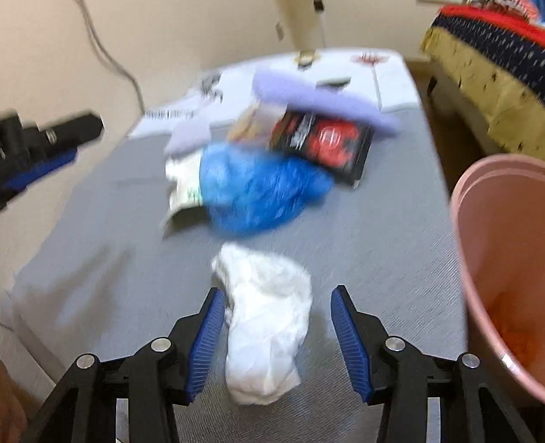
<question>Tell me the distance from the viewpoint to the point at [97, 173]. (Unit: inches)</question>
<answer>~14.5 in.</answer>
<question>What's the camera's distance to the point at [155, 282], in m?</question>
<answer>~0.189 m.</answer>
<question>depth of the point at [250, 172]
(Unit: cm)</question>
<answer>~22.3 cm.</answer>
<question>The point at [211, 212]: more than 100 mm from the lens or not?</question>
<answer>Yes.</answer>
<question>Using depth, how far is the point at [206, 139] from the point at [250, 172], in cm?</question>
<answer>~13.0 cm.</answer>
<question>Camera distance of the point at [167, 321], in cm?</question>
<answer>~16.2 cm.</answer>
